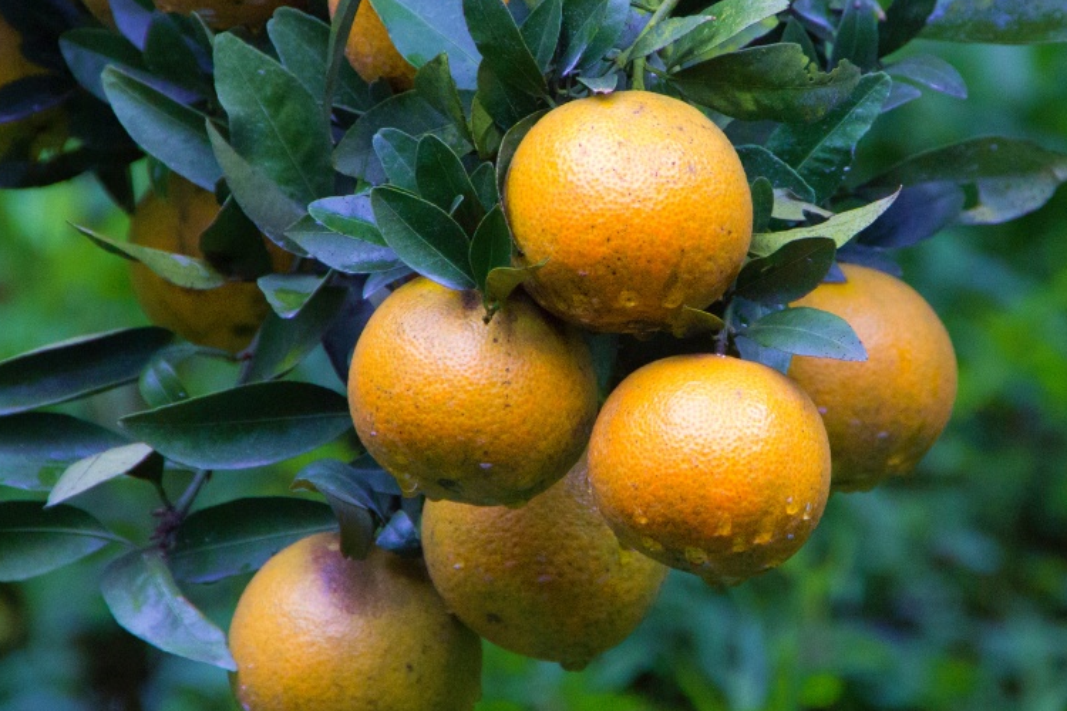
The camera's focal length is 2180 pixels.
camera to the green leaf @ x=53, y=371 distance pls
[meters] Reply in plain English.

The z-distance from the camera to the green leaf @ x=53, y=371 is 0.679 meters.

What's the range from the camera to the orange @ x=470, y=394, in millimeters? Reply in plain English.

Along the camera's viewing axis, the orange @ x=470, y=394 is 538 millimeters out.

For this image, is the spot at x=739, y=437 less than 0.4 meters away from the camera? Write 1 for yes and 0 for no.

0

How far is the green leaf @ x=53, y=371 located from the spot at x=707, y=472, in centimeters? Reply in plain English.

The green leaf @ x=53, y=371 and the spot at x=707, y=472 sit about 25.1 centimeters from each other.

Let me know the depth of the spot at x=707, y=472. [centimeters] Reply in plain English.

The distance between the lens and the spot at x=707, y=472 is 53.7 centimeters.

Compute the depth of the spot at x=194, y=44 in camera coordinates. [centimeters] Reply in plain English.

The z-distance from the camera to the spot at x=194, y=44 is 66.0 centimeters.

